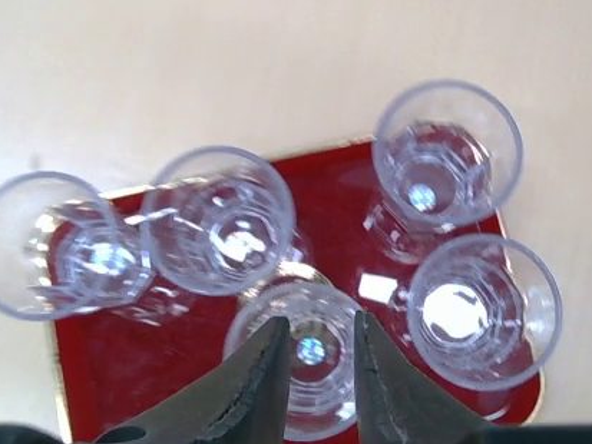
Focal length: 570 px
the dark red tray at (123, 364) depth along approach from the gripper tips (centimeters) ... 7
the dark red tray lateral side relative to the gripper ... left
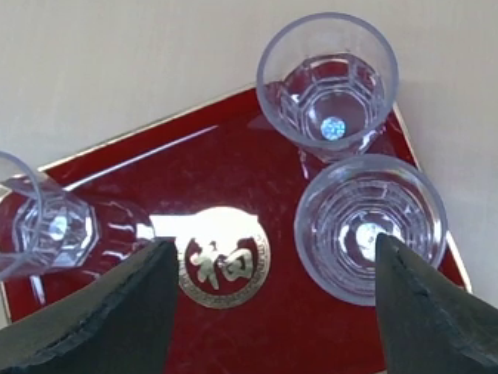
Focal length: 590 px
the dark red tray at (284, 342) depth along approach from the gripper tips (centimeters) ... 5
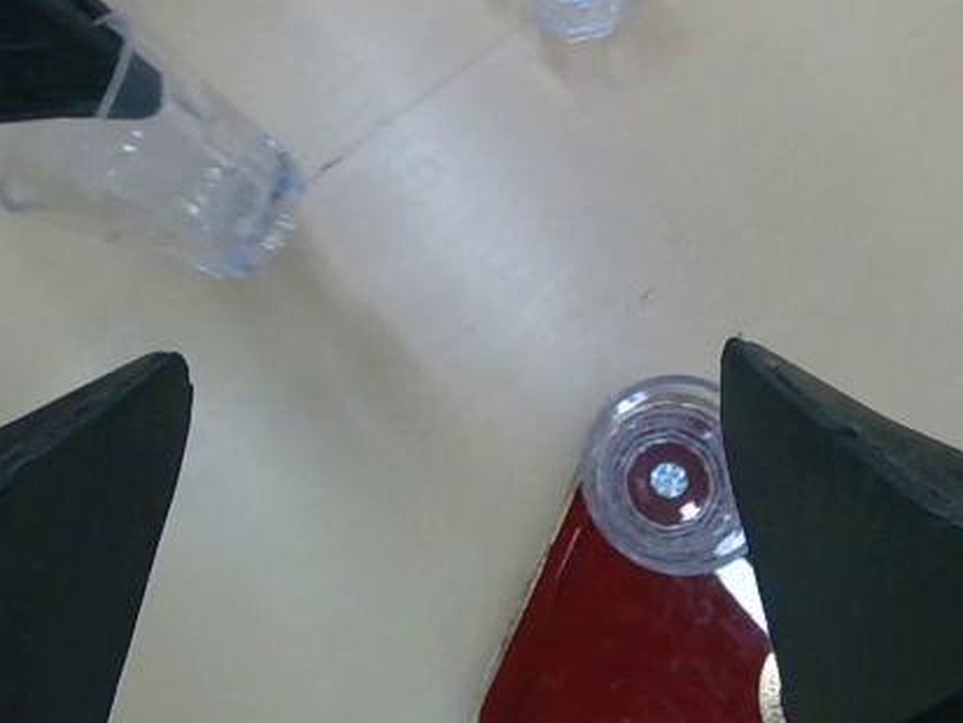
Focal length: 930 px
the dark red tray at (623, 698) depth along approach from the gripper tips (centimeters) ... 1
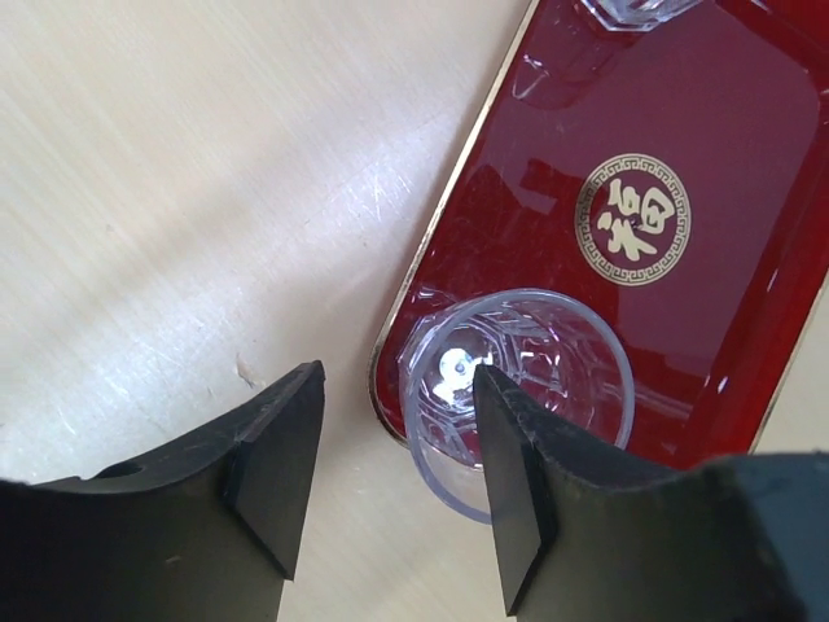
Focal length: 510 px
the dark red tray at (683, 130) depth along approach from the gripper tips (centimeters) ... 12
